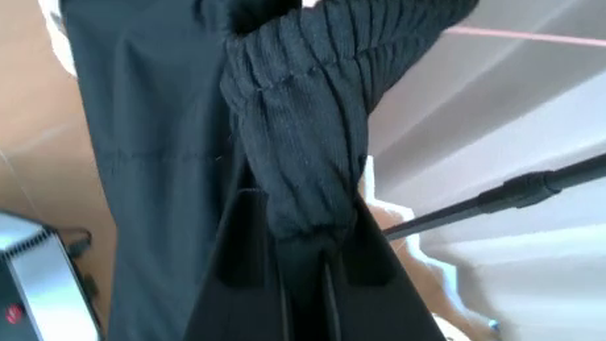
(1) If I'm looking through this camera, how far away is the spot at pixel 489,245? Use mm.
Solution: 989 mm or so.
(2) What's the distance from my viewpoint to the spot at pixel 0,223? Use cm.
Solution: I'd estimate 75.8 cm.
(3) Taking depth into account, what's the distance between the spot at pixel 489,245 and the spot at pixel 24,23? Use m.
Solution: Somewhere around 1.331 m.
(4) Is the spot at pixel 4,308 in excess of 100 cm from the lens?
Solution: no
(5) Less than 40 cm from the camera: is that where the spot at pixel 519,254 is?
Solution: no
